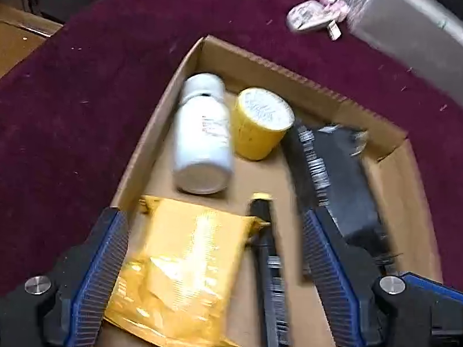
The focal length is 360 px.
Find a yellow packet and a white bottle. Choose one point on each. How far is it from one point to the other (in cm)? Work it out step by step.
Yellow packet: pixel (170, 299), depth ≈ 13.6 cm
White bottle: pixel (202, 168), depth ≈ 18.3 cm
Gap across the image ≈ 5.2 cm
Depth gap = 18.3 − 13.6 = 4.7 cm
Straight-line distance = √(gap across the image² + depth gap²) = √(5.2² + 4.7²) = 7.0 cm
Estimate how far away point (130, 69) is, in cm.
24.4
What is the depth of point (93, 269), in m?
0.082
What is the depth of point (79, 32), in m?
0.252
